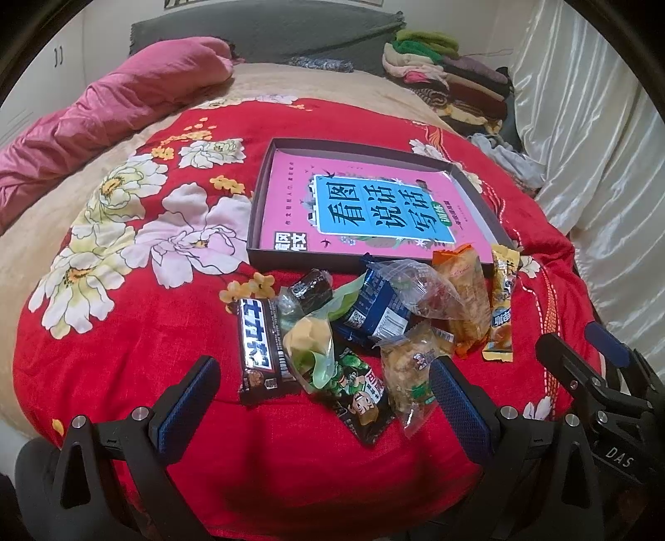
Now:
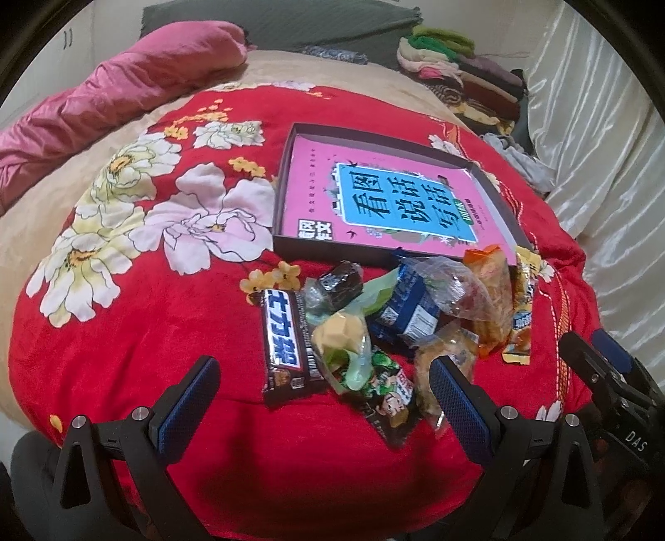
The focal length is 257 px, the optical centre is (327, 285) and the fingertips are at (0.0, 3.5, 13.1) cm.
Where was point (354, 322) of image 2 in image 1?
[320, 326]
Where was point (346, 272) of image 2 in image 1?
[315, 279]
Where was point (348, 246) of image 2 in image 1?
[321, 255]
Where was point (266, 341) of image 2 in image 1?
[242, 346]
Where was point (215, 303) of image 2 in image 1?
[198, 312]
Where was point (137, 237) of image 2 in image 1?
[128, 255]
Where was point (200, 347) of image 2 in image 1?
[184, 352]
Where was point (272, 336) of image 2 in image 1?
[246, 341]
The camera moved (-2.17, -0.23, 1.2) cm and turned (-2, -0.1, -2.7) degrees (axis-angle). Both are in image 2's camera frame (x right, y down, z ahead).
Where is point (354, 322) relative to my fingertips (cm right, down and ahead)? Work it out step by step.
Match in image 1: (320, 326)
Lens distortion: small
Without the rotation = (320, 326) rotated by (2, 0.1, 2.7) degrees = (319, 316)
Disparity in x = 319 - 354 = -35 px
Pixels from centre = 319 - 327 = -8 px
Depth = (focal length × move right - pixels from centre × move ahead) / disparity = (257 × (-2.17) - (-8) × 1.2) / (-35) = (-557.69 - (-9.6)) / (-35) = -548.09 / (-35) = 15.7 cm
Right of the camera = (x - centre x) × depth / focal length = (354 - 327) × 15.7 / 257 = 1.6 cm
Down from the camera = (y - centre y) × depth / focal length = (322 - 285) × 15.7 / 257 = 2.3 cm
Offset = (right, down, depth) - fingertips = (1.6, 2.3, 15.7) - (0.0, 3.5, 13.1) = (1.6, -1.2, 2.6) cm
Would the fingertips close on that exact spot? no
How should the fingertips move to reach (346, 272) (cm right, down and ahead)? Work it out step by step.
Match in image 1: (315, 279)
Lens distortion: small
Without the rotation = (315, 279) rotated by (2, 0.1, 2.7) degrees = (316, 269)
Disparity in x = 316 - 346 = -30 px
Pixels from centre = 316 - 327 = -11 px
Depth = (focal length × move right - pixels from centre × move ahead) / disparity = (257 × (-2.17) - (-11) × 1.2) / (-30) = (-557.69 - (-13.2)) / (-30) = -544.49 / (-30) = 18.1 cm
Right of the camera = (x - centre x) × depth / focal length = (346 - 327) × 18.1 / 257 = 1.3 cm
Down from the camera = (y - centre y) × depth / focal length = (272 - 285) × 18.1 / 257 = -0.9 cm
Offset = (right, down, depth) - fingertips = (1.3, -0.9, 18.1) - (0.0, 3.5, 13.1) = (1.3, -4.4, 5.0) cm
Would the fingertips close on that exact spot? no
